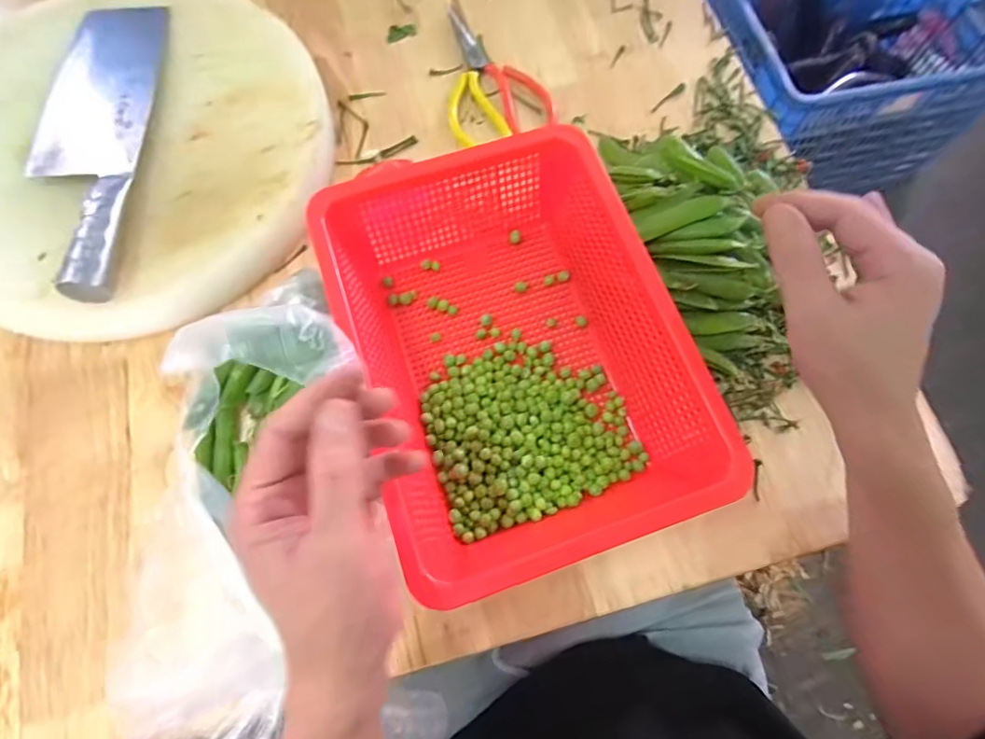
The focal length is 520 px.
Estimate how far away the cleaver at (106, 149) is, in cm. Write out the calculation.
Edges: (122, 8), (59, 292)
Actual size ≈ 24.7 cm
Apparent size = √((122 - 59)² + (292 - 8)²) = 291 px
Depth = focal length × actual size / apparent size = 520 × 24.7 / 291 = 44.1 cm
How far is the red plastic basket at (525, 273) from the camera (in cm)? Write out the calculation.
Edges: (439, 156), (592, 555)
Actual size ≈ 32.1 cm
Apparent size = √((592 - 439)² + (555 - 156)²) = 427 px
Depth = focal length × actual size / apparent size = 520 × 32.1 / 427 = 39.1 cm
